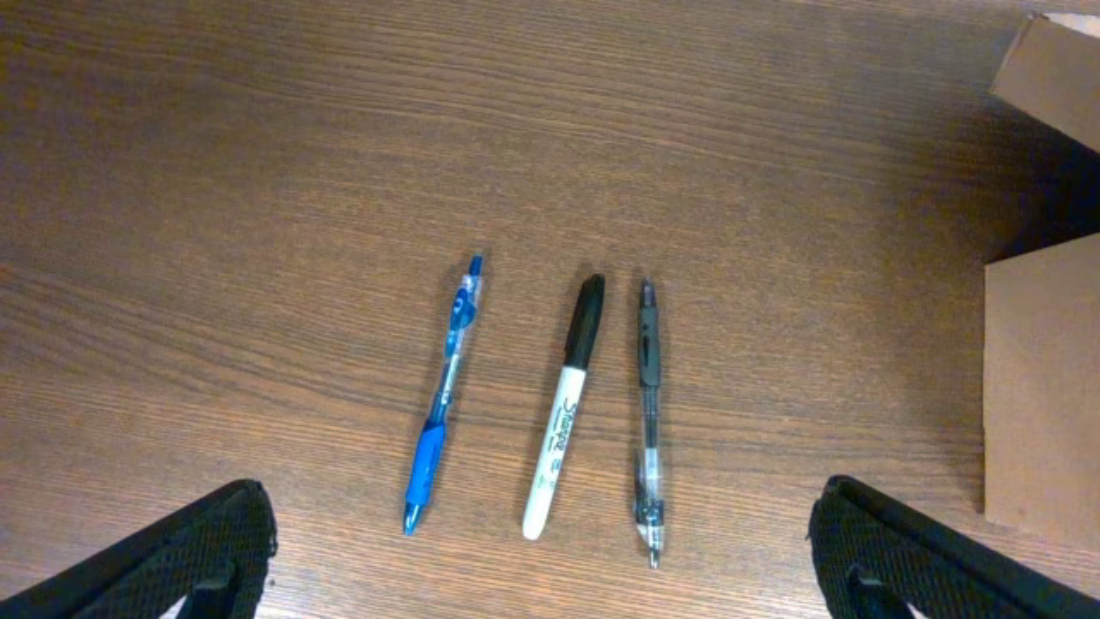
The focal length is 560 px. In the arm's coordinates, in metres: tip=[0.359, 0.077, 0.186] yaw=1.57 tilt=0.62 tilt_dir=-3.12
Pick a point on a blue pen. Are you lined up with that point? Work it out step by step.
Blue pen: pixel (464, 310)
Spot straight below the gripper: (554, 441)
Error right in the picture ~ -0.046 m
Error up in the picture ~ 0.065 m
Picture right, in the arm's axes = (cos(yaw), sin(yaw)) = (cos(1.57), sin(1.57)) = (0.001, 1.000)
Picture up, in the arm's axes = (-sin(yaw), cos(yaw)) = (-1.000, 0.001)
Move = error right * picture right + error up * picture up = -0.046 * (0.001, 1.000) + 0.065 * (-1.000, 0.001) = (-0.065, -0.046) m
Goal = tip + move = (0.359, 0.077) + (-0.065, -0.046) = (0.294, 0.031) m
Length of the move = sqrt((-0.065)**2 + (-0.046)**2) = 0.080 m
Lined up (within 0.02 m)? 0.080 >= 0.02, so no
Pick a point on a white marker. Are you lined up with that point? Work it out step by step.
White marker: pixel (590, 301)
Spot straight below the gripper: (554, 441)
Error right in the picture ~ 0.018 m
Error up in the picture ~ 0.070 m
Picture right, in the arm's axes = (cos(yaw), sin(yaw)) = (cos(1.57), sin(1.57)) = (0.001, 1.000)
Picture up, in the arm's axes = (-sin(yaw), cos(yaw)) = (-1.000, 0.001)
Move = error right * picture right + error up * picture up = 0.018 * (0.001, 1.000) + 0.070 * (-1.000, 0.001) = (-0.070, 0.018) m
Goal = tip + move = (0.359, 0.077) + (-0.070, 0.018) = (0.289, 0.095) m
Length of the move = sqrt((-0.070)**2 + 0.018**2) = 0.072 m
Lined up (within 0.02 m)? 0.072 >= 0.02, so no
